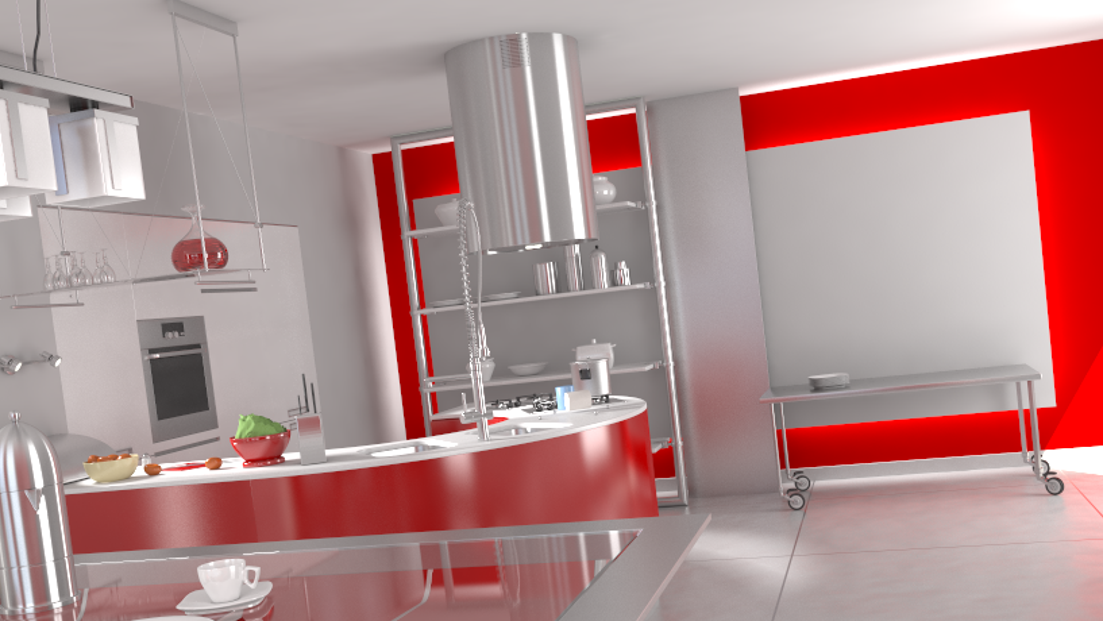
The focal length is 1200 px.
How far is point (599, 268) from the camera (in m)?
7.45
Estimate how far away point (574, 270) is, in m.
7.54
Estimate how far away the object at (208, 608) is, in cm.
160.4
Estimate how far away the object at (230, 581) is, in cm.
159.8
